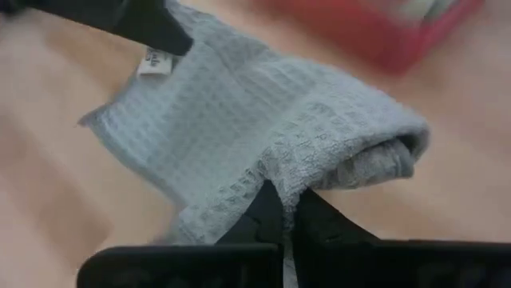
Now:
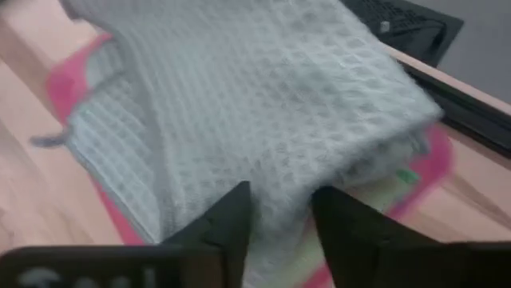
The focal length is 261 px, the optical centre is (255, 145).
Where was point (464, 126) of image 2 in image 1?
out of view
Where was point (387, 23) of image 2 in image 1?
out of view
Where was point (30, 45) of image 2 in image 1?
out of view
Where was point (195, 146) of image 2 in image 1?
out of view
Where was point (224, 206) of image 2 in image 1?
on the gripper
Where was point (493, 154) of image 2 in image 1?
out of view
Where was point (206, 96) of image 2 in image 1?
out of view
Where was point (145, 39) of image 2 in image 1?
out of view
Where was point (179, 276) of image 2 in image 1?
on the gripper
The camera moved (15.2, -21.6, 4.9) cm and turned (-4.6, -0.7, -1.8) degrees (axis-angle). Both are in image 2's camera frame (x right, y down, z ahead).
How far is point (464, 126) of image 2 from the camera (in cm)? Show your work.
Same point in image 1: out of view, so can't triangulate
Depth ≈ 21.1 cm
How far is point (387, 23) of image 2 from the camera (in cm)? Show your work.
Same point in image 1: out of view, so can't triangulate
Depth ≈ 56.4 cm
